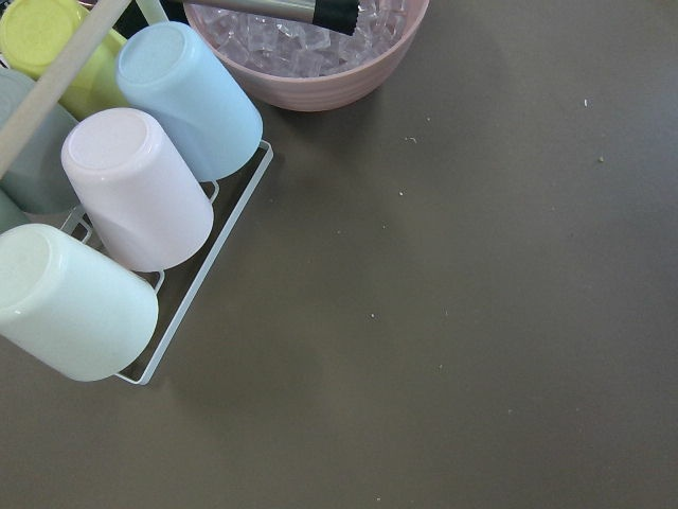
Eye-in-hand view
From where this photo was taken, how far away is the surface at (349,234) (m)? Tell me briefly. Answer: 0.424 metres.
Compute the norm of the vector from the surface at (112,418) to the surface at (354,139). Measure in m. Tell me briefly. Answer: Around 0.309 metres.
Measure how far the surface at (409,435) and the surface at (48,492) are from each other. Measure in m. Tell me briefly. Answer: About 0.272 metres.
